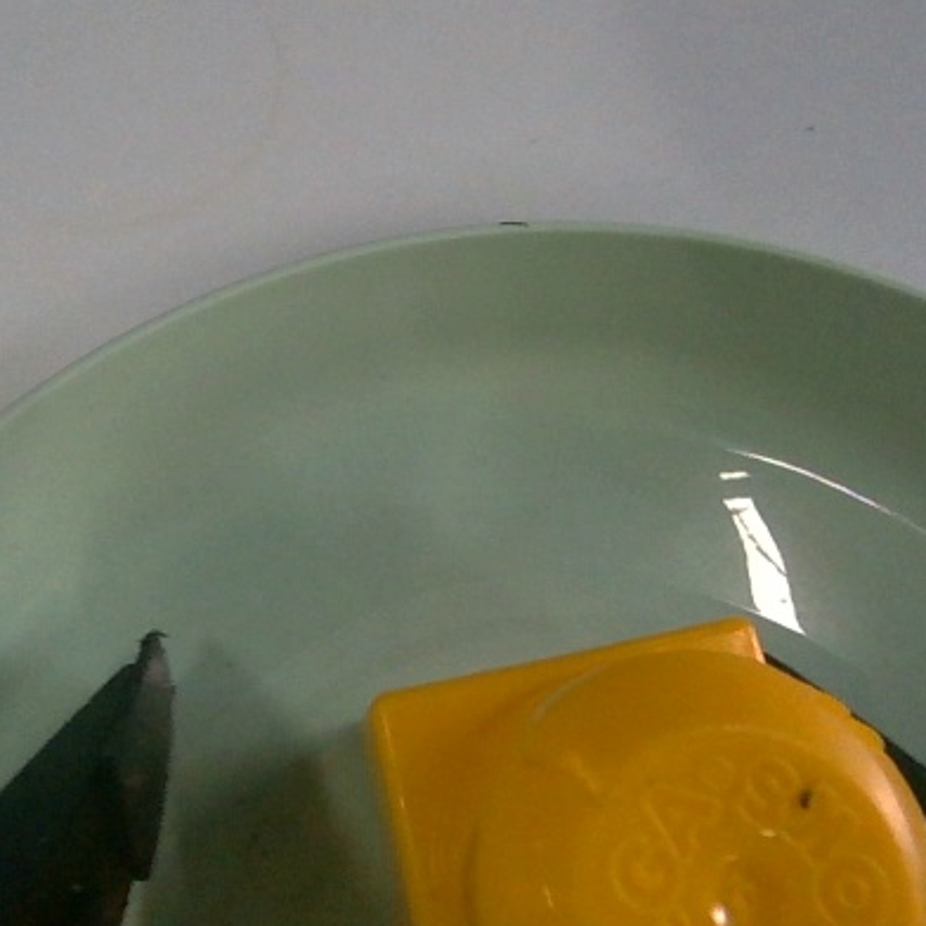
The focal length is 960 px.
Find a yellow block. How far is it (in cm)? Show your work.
Location: (655, 835)
Opposite edges: (408, 902), (917, 810)
Apparent size = √((917 - 408)² + (902 - 810)²) = 517 px
True size ≈ 3.6 cm
Distance = focal length · true size / apparent size = 960 · 3.6 / 517 = 6.7 cm
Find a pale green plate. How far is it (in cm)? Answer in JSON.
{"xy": [388, 466], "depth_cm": 11.3}
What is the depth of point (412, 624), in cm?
10.9
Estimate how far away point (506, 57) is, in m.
0.141
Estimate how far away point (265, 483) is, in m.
0.112
